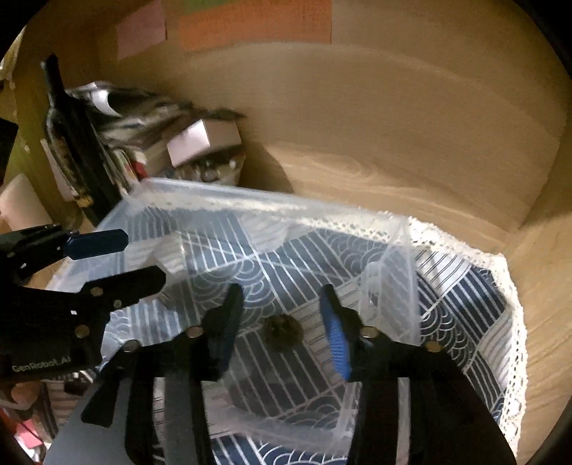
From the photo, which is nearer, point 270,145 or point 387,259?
point 387,259

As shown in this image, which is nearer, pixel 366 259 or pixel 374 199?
pixel 366 259

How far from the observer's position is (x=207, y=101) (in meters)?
0.258

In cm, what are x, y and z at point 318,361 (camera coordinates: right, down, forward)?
(2.9, 9.6, 15.1)

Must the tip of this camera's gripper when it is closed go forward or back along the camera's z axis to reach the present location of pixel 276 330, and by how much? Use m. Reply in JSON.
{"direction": "forward", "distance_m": 0.024}

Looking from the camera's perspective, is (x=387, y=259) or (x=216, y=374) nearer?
(x=216, y=374)

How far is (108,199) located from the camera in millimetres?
253

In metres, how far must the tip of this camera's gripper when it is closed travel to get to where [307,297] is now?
0.067

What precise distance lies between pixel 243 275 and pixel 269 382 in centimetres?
10.2

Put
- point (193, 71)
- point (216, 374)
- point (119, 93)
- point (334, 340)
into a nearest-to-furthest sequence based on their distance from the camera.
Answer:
point (216, 374), point (334, 340), point (119, 93), point (193, 71)

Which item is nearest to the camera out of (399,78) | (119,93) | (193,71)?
(399,78)

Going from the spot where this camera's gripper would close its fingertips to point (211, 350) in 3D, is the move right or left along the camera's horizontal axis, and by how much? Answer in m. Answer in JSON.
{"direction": "left", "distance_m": 0.027}

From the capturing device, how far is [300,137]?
254 mm

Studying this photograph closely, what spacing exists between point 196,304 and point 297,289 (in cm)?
9.3

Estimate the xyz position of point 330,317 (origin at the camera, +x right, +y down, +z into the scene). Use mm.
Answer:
(23, 37, 96)

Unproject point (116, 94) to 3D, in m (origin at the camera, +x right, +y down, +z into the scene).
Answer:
(-0.207, -0.180, 0.175)

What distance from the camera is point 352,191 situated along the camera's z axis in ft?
0.909

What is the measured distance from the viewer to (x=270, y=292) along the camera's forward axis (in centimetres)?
19.5

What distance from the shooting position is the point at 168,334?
162mm

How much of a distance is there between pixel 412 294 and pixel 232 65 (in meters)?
0.299

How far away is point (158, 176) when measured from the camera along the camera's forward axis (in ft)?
0.864

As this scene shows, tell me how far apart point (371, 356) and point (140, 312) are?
0.203 metres

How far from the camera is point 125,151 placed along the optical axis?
22.5 centimetres

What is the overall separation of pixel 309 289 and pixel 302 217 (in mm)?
83

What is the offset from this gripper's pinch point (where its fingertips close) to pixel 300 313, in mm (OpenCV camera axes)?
(16, 29, 50)

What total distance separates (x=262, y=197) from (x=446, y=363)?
0.555ft

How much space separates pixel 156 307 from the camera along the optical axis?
0.586ft
